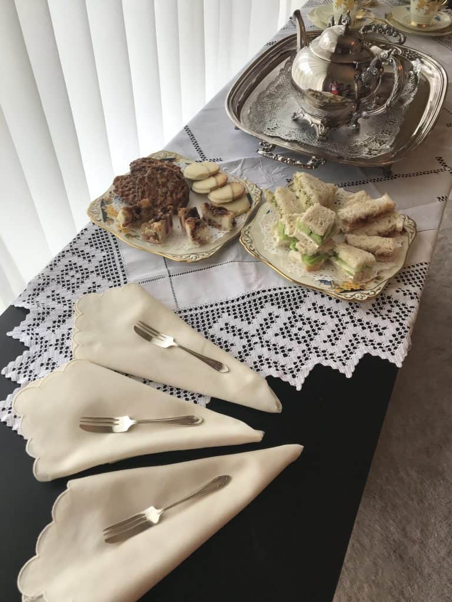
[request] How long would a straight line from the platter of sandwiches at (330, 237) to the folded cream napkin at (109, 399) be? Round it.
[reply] 40 cm
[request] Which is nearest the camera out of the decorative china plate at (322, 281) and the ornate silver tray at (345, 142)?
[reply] the decorative china plate
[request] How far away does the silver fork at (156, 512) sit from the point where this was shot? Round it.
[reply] 83 cm
